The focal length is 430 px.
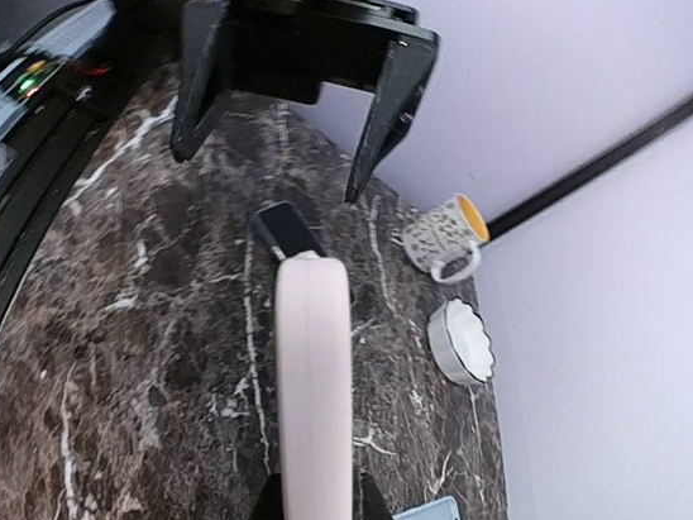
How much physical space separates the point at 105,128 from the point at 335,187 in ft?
1.139

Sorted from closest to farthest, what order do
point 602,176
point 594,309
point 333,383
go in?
point 333,383, point 594,309, point 602,176

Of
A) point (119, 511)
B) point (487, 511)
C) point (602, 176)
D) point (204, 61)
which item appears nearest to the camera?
point (204, 61)

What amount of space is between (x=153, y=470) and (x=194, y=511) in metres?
0.044

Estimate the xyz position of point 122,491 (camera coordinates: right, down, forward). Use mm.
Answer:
(-150, 157, 237)

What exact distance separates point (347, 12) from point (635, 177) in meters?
0.789

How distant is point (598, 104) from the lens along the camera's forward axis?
694 millimetres

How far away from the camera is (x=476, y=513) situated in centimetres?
51.3

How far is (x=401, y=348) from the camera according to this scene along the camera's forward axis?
1.850 ft

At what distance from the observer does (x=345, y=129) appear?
2.357 feet

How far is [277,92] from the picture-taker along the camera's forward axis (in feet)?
0.750

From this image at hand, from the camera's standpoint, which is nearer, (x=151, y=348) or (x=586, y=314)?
(x=151, y=348)

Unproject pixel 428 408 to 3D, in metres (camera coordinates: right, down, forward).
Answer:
(0.110, 0.195, 0.545)

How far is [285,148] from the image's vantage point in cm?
58.7

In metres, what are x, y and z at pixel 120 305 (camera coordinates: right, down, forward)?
(-0.176, 0.035, 0.306)

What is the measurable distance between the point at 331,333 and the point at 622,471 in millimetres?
684

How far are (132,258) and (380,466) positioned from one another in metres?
0.327

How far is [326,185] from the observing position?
24.40 inches

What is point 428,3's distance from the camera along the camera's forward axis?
22.50 inches

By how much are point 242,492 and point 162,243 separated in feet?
0.741

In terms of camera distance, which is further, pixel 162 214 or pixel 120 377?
pixel 162 214

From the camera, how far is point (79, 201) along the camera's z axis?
31.6 cm

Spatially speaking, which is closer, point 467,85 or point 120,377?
point 120,377
